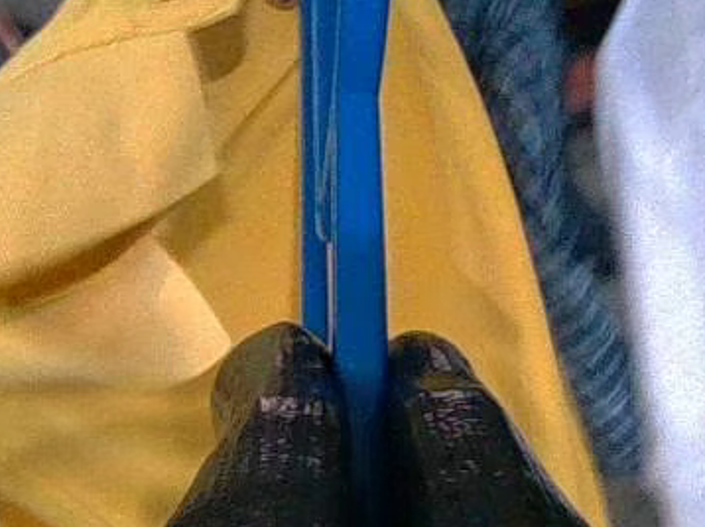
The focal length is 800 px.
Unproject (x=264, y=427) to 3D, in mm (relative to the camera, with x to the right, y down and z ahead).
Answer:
(-8, 15, 70)

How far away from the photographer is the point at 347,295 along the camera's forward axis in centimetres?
8.7

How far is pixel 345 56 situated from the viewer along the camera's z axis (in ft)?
0.298

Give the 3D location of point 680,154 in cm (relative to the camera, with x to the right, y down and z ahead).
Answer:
(18.4, -6.0, 47.1)

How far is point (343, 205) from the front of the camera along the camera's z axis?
89 mm

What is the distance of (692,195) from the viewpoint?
47.8cm

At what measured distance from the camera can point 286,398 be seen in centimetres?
7.5

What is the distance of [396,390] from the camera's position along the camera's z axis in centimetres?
8.2

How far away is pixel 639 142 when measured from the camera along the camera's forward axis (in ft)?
1.482

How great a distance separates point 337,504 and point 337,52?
0.171ft

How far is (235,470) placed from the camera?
0.065 m

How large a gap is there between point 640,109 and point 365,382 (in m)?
0.407

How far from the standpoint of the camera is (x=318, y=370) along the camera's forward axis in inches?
3.25

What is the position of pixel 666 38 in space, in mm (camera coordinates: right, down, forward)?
(168, -120, 456)
